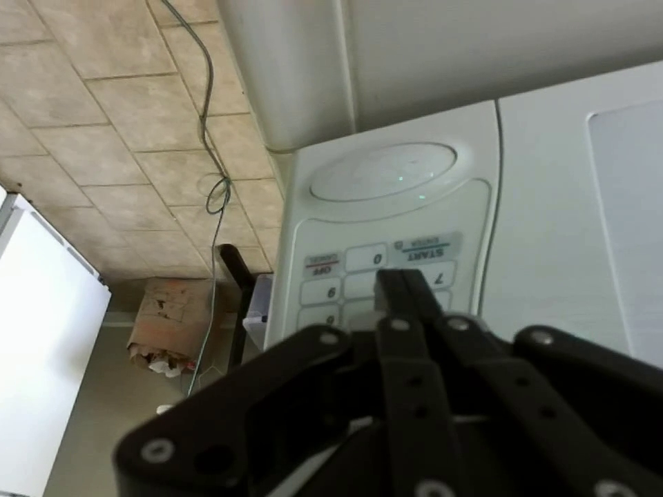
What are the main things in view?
A microwave, a black gripper, a cable, a cardboard box and tiles

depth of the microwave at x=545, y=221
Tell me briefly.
Approximately 18 centimetres.

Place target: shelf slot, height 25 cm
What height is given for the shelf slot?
25 cm

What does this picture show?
A black gripper is in front of a white microwave's keypad, with beige tiles, a cable and a cardboard box in the background.

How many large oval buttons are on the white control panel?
One

